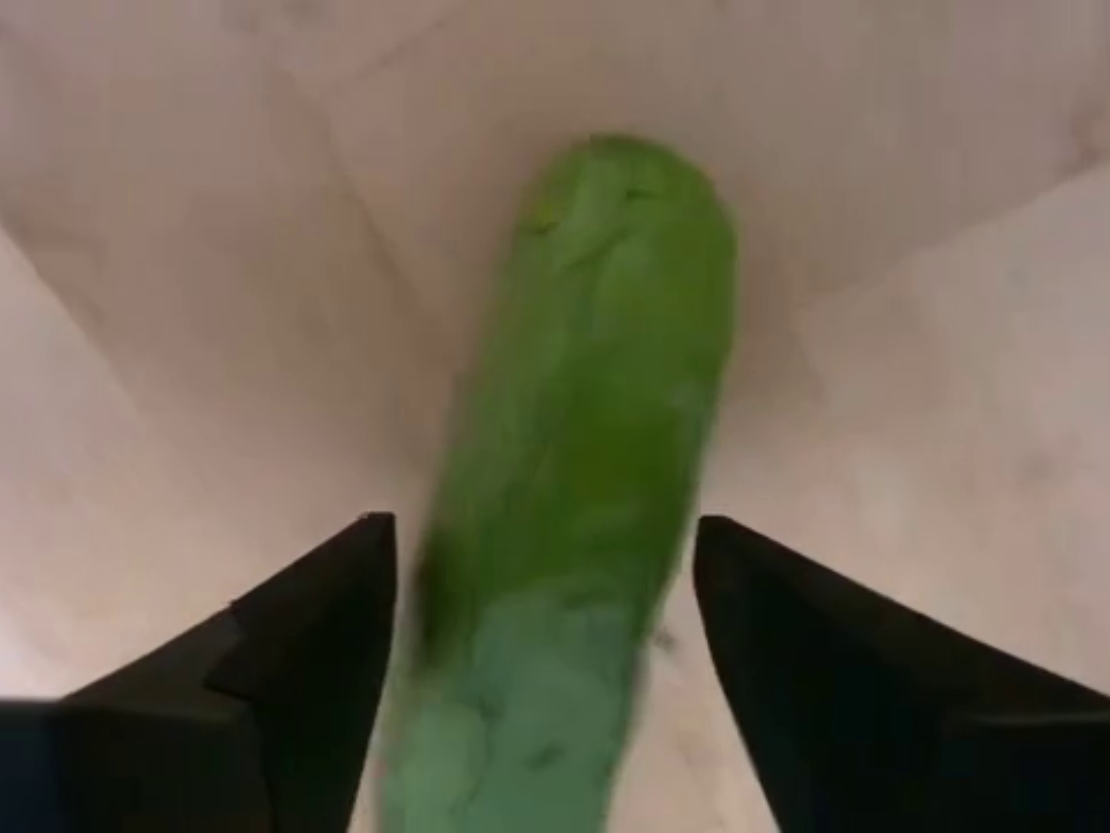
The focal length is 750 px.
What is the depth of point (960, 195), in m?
0.10
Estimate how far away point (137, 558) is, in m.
0.13
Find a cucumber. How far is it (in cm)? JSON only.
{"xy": [563, 500], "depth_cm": 9.1}
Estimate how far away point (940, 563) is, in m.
0.12
